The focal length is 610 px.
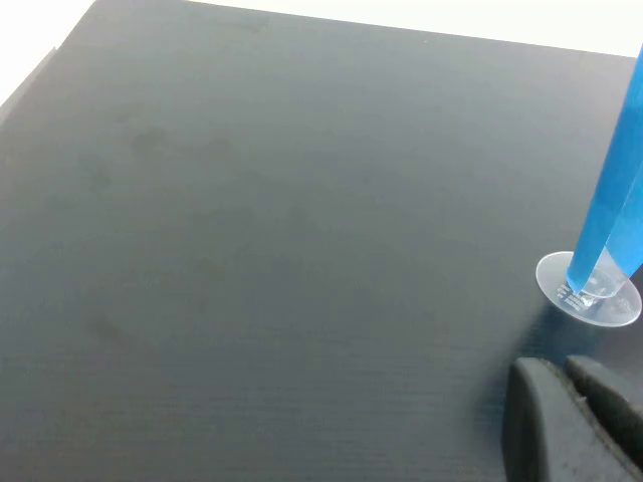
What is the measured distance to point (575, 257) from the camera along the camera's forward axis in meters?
0.31

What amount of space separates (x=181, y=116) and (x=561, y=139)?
271 mm

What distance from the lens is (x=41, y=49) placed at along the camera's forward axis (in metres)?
0.46

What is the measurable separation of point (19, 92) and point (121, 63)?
0.248 feet

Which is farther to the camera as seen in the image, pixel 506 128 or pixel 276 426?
pixel 506 128

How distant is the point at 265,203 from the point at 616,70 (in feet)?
1.34

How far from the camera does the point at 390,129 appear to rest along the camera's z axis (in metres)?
0.43

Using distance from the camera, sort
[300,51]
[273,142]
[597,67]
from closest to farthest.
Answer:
[273,142] < [300,51] < [597,67]

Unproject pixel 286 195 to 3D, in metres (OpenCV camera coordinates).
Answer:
(-0.021, -0.030, 0.348)

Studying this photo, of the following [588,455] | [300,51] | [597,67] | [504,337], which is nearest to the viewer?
[588,455]

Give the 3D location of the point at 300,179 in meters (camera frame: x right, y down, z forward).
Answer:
(-0.014, -0.041, 0.363)

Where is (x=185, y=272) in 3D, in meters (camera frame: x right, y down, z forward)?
(-0.065, 0.012, 0.290)

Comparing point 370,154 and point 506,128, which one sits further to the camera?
point 506,128

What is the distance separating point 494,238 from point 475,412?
0.403 ft

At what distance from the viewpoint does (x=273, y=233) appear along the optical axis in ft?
1.05

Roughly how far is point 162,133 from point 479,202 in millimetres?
200

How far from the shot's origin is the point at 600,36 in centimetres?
59.9

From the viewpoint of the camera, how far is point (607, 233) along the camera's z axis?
11.09 inches

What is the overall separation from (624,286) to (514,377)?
9.56 inches

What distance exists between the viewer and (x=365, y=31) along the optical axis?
0.56 meters

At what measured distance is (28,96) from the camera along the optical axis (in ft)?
1.31

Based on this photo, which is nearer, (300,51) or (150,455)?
(150,455)

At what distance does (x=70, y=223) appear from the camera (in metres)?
0.31
